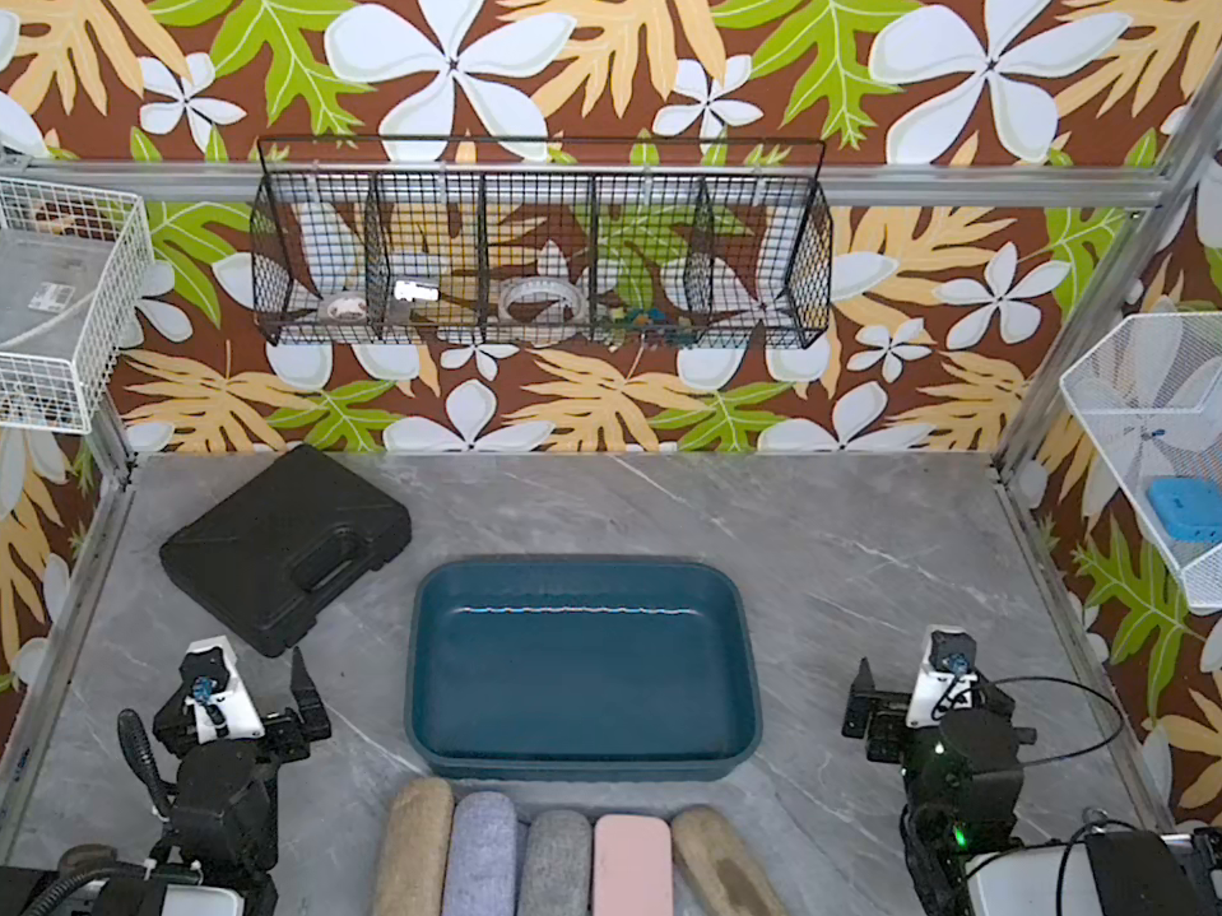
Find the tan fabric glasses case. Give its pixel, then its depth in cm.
(416, 842), 83.8 cm
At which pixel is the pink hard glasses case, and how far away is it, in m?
(633, 852), 0.835 m
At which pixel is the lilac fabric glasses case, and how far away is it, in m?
(477, 912), 0.798 m
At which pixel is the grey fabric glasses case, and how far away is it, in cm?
(553, 900), 80.6 cm
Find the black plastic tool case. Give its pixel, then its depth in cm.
(261, 559), 105.8 cm
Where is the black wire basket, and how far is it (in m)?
(377, 240), 0.978 m
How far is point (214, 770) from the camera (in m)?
0.685
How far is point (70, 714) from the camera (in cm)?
100.2
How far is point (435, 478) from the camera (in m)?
1.227
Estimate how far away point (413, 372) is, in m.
1.170
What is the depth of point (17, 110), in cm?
90.4
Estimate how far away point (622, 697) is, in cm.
99.3
